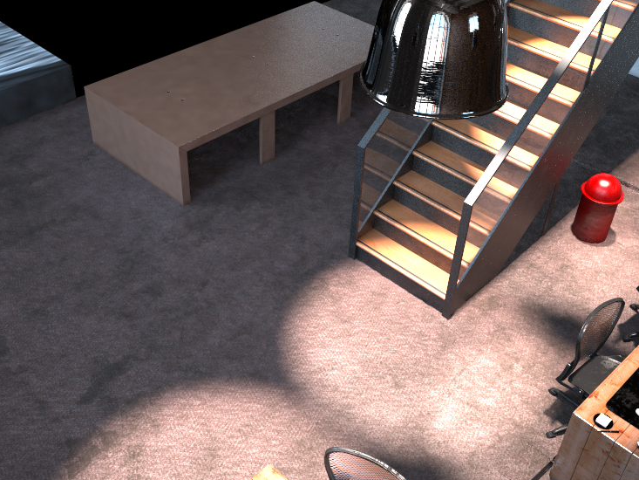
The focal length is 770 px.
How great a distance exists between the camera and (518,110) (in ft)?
23.6

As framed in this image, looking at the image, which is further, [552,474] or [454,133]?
[454,133]

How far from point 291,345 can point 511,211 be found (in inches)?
89.7

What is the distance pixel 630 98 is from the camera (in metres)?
10.3

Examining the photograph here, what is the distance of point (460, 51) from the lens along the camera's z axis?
205 centimetres

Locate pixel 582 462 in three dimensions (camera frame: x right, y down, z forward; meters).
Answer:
(1.83, 1.55, 5.41)

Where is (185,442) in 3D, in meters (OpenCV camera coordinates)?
(-1.00, 1.52, 5.82)

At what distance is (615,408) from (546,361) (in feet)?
4.28

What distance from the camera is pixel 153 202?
8.07 meters

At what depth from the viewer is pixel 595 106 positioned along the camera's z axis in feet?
23.7

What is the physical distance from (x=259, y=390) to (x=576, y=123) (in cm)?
373

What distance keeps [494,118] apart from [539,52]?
72cm

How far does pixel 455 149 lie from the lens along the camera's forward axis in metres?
7.40

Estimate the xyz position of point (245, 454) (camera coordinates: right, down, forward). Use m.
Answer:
(-0.55, 1.58, 5.76)

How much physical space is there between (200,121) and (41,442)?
360 cm

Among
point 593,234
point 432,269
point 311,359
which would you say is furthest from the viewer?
point 593,234

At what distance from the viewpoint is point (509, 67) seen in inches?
290

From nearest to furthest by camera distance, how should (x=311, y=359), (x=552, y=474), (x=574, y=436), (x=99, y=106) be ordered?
1. (x=574, y=436)
2. (x=552, y=474)
3. (x=311, y=359)
4. (x=99, y=106)

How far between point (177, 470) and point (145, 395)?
0.76 metres

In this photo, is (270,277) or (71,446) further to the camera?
(270,277)

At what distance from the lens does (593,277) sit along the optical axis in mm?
7446

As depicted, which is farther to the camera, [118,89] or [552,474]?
[118,89]

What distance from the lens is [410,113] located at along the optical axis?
7.02ft
